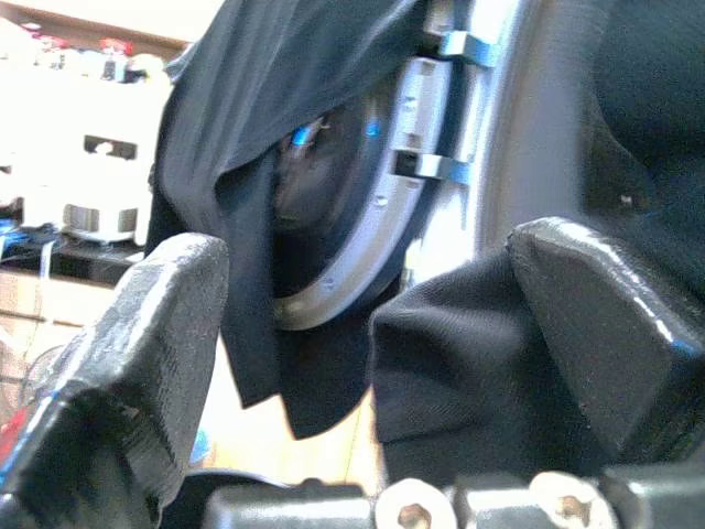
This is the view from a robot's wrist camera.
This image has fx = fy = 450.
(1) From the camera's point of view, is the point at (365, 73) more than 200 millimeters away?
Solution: Yes
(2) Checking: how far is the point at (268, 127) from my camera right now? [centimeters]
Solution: 35.6 centimeters
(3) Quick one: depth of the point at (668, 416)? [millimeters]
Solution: 62 millimeters
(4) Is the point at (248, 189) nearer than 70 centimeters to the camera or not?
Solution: Yes
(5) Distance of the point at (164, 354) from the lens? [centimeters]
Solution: 6.2 centimeters
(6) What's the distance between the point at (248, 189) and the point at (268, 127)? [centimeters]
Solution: 5.4 centimeters
